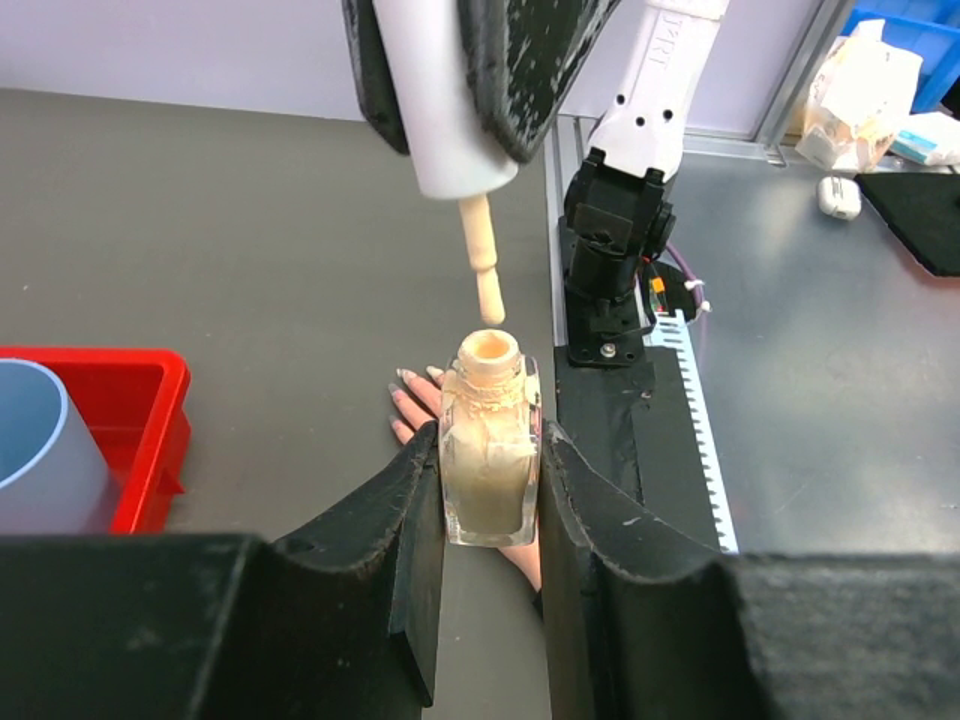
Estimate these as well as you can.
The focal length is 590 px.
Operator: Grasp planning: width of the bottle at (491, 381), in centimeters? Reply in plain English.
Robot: A grasp on the bottle at (491, 381) requires a jaw opening of about 2.0 cm.
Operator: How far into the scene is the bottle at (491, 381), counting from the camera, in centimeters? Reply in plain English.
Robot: Looking through the camera, the bottle at (491, 381) is about 11.3 cm away.
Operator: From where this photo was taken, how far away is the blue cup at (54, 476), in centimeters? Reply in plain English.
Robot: Relative to the camera, the blue cup at (54, 476) sits at a depth of 30.1 cm.
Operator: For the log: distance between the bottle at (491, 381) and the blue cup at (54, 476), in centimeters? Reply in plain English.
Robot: Taking depth into account, the bottle at (491, 381) and the blue cup at (54, 476) are 29.9 cm apart.
